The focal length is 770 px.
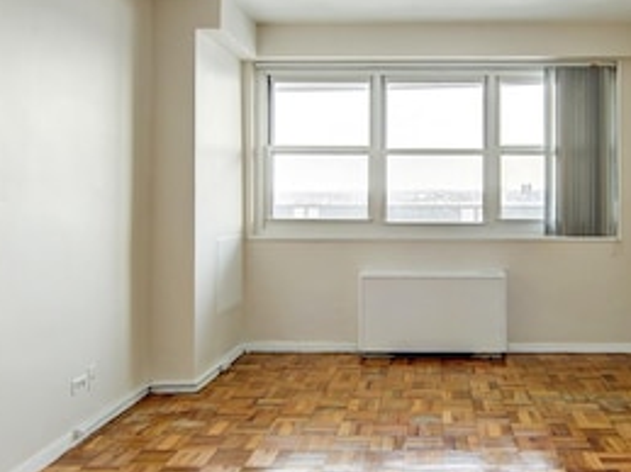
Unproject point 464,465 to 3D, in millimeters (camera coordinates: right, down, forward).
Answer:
(679, 1035, 3449)

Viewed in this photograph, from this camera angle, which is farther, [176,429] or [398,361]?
[398,361]

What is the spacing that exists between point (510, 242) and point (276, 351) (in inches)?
78.8

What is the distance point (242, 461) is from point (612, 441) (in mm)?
1789

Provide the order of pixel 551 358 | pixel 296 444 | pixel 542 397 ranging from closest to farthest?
1. pixel 296 444
2. pixel 542 397
3. pixel 551 358

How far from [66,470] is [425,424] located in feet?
5.74

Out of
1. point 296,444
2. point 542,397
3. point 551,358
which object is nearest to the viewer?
point 296,444

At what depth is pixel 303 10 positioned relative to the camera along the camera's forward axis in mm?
5363

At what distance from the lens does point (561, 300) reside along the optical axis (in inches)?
228

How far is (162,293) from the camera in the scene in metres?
4.93

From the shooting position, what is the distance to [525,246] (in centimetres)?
585

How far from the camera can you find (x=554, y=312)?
5.81 metres

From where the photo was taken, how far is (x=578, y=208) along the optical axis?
5.77 m

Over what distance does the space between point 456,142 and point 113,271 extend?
9.57 ft

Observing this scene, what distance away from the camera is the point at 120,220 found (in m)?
4.52

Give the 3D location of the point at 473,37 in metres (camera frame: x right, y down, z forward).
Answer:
(1.19, -1.48, 5.60)

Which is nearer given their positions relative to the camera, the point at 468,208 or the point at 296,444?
the point at 296,444

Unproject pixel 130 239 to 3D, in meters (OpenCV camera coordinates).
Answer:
(-1.05, 0.02, 4.65)

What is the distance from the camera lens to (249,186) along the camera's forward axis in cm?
610

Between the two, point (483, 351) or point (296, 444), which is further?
point (483, 351)

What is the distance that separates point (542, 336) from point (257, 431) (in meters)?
2.68

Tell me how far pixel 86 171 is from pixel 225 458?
1.60 meters

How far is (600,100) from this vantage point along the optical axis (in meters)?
5.70
